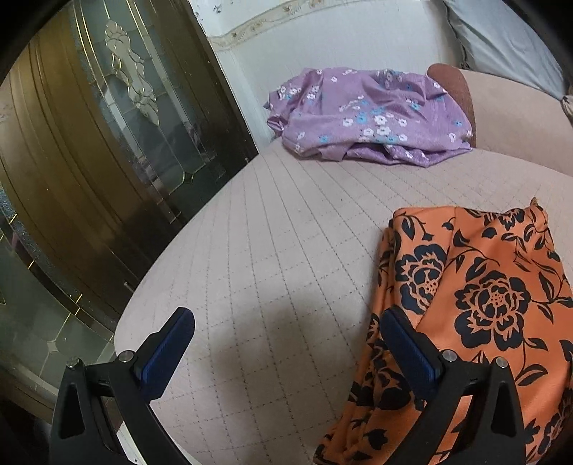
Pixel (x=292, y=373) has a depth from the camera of 17.3 centimeters.
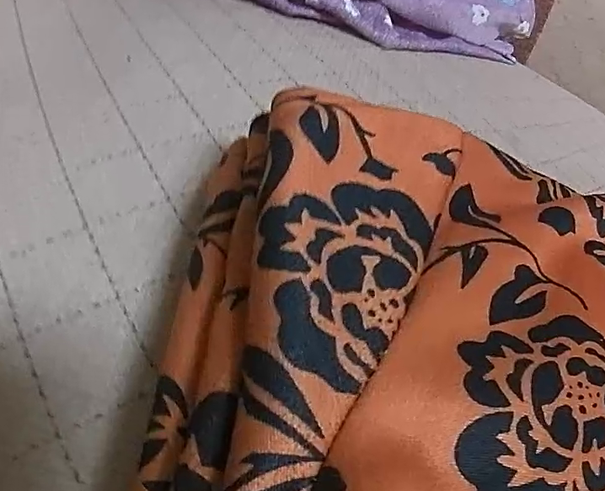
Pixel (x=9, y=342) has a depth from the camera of 13.9 centimeters.
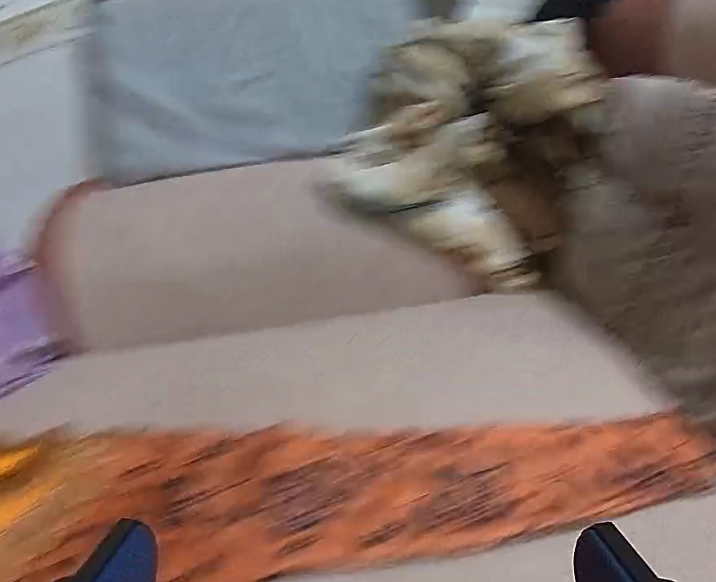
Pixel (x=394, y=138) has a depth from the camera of 76.6 centimeters.
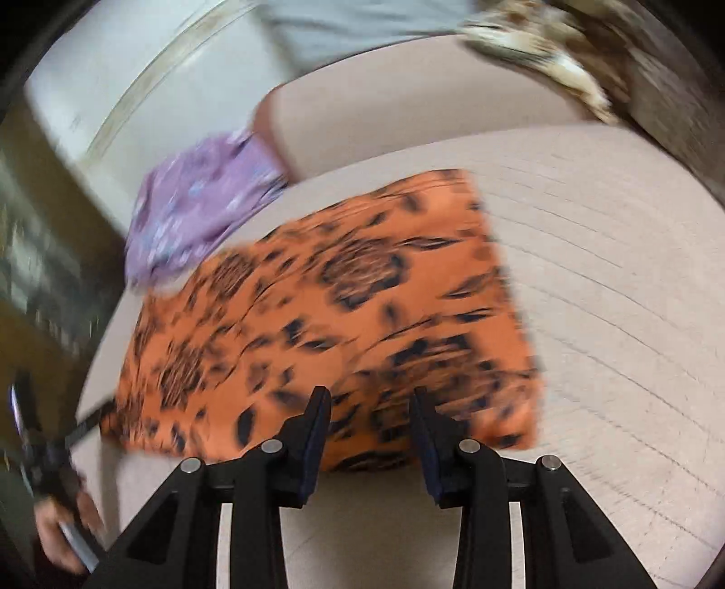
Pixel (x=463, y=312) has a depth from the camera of 16.3 centimeters.
